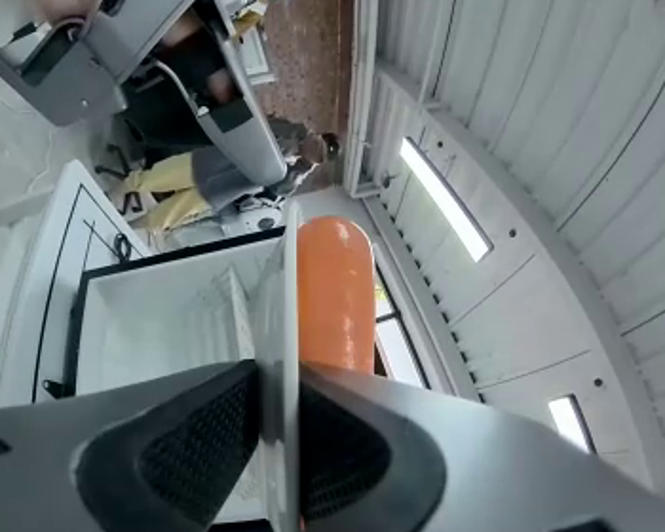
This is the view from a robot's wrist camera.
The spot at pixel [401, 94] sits two hundred thirty-seven centimetres from the camera.
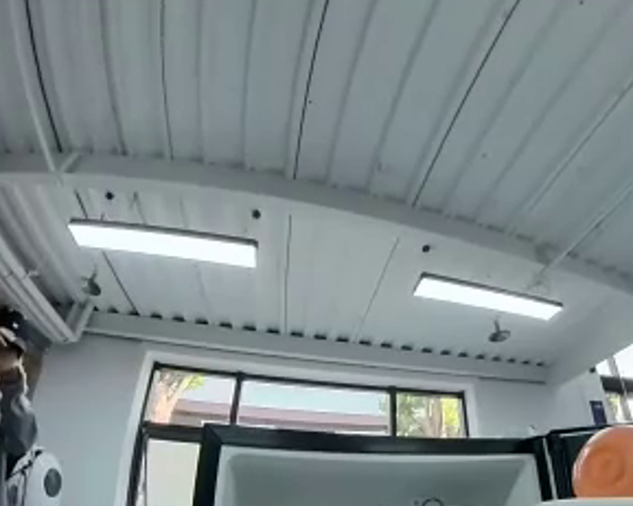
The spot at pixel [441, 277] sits two hundred centimetres from the camera.
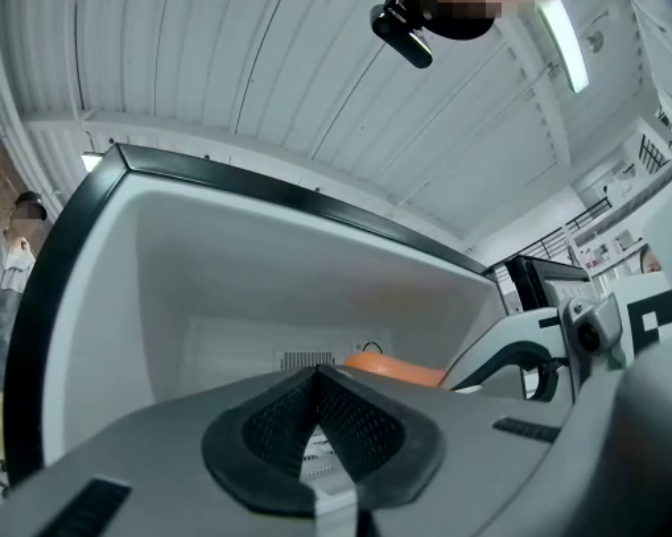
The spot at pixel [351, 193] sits one hundred ninety-four centimetres from the camera.
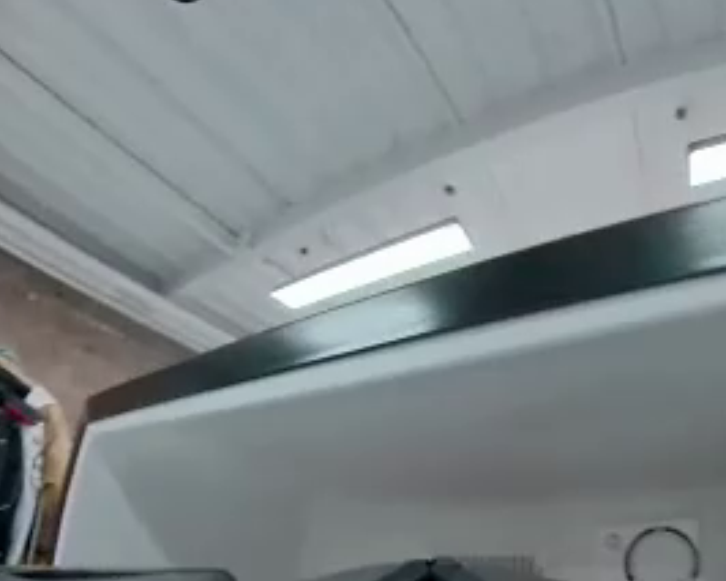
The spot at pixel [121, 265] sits two hundred ninety-eight centimetres from the camera.
